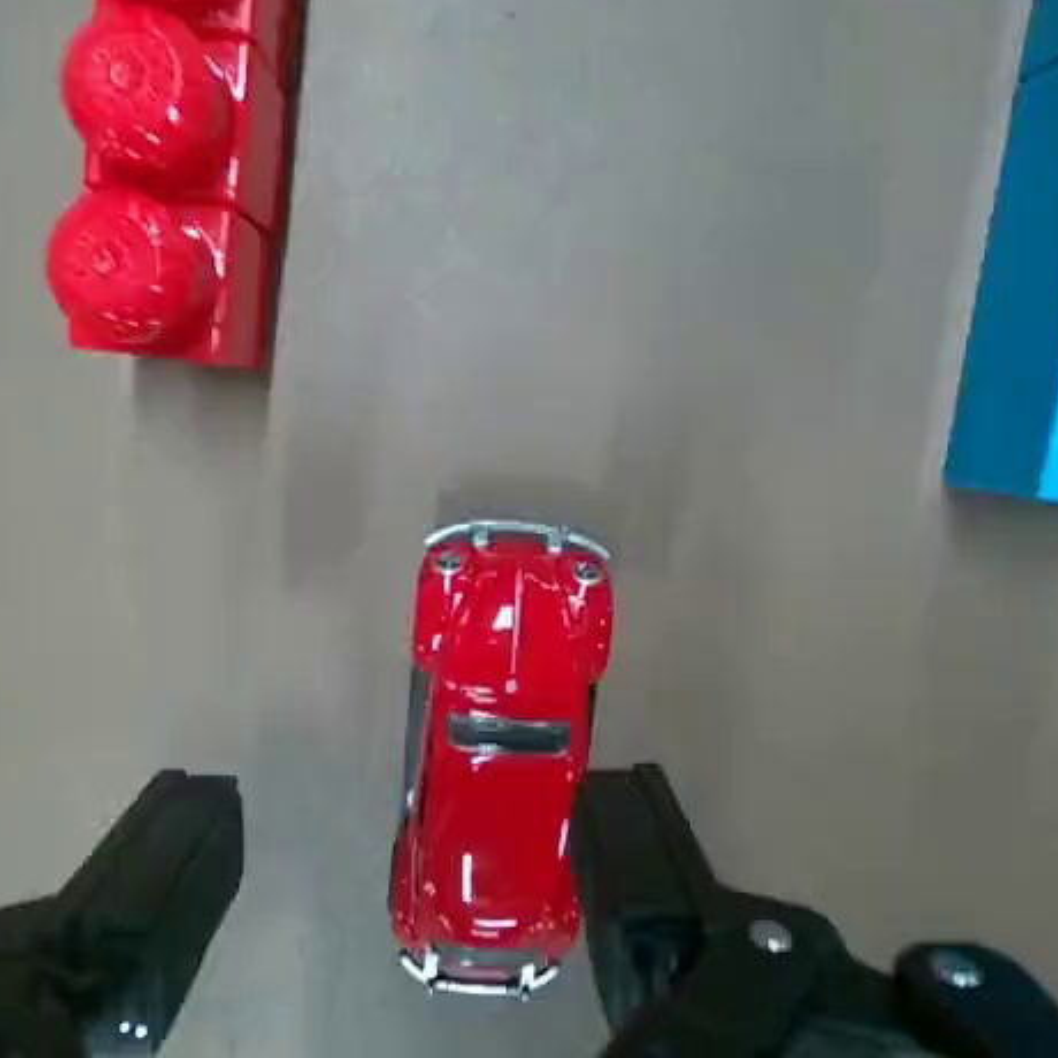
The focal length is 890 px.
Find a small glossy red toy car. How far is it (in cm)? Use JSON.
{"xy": [514, 603], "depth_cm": 19.0}
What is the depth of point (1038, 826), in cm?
22.9
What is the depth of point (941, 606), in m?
0.22
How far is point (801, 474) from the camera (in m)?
0.22
